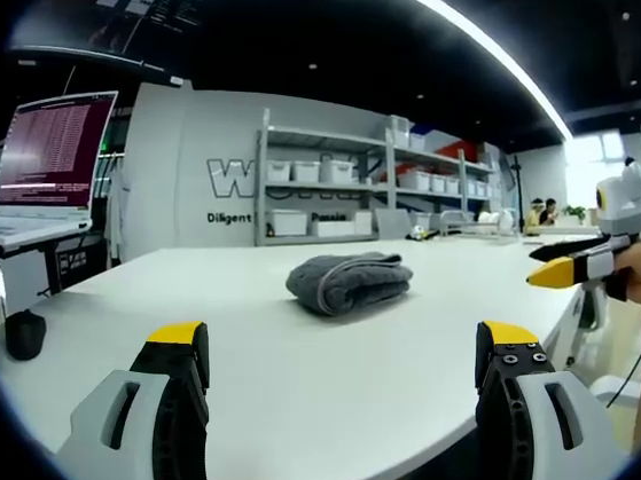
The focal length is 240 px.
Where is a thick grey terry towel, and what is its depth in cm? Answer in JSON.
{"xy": [334, 285], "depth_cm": 30.4}
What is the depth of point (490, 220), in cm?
106.1
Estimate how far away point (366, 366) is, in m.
0.19
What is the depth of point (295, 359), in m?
0.20
